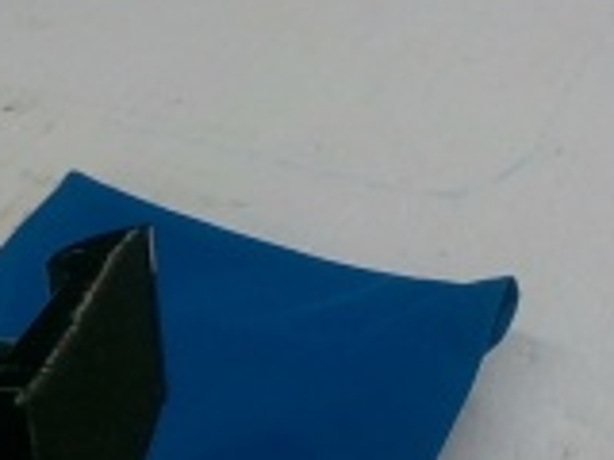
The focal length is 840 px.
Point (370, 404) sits 21.9 centimetres from the camera.
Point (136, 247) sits 10.8 centimetres from the camera.
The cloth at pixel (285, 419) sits 22.1 centimetres from the camera.
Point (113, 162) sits 33.3 centimetres from the camera.
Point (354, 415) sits 21.8 centimetres from the camera.
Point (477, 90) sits 32.5 centimetres from the camera.
